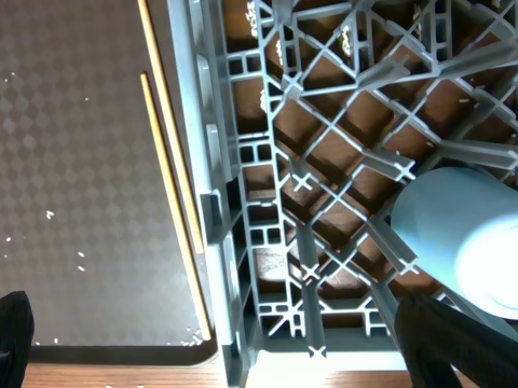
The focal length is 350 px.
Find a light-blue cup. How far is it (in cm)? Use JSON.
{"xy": [491, 253], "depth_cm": 16.7}
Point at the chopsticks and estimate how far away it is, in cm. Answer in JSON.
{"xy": [164, 164], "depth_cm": 29.6}
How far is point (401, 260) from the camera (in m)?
0.193
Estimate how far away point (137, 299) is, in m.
0.330
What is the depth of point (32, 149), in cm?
31.9
